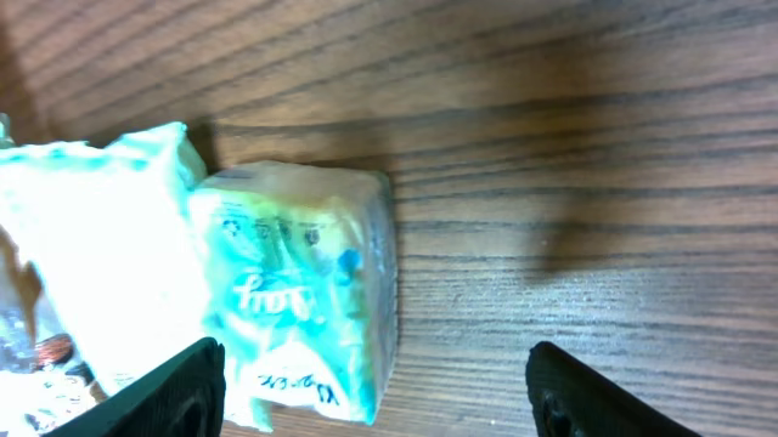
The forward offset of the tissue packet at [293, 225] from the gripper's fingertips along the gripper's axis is 1.2 cm.
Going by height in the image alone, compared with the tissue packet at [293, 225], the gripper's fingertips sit lower.
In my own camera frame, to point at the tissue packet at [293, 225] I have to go up.
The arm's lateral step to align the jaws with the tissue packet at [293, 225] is 2.2 cm left.
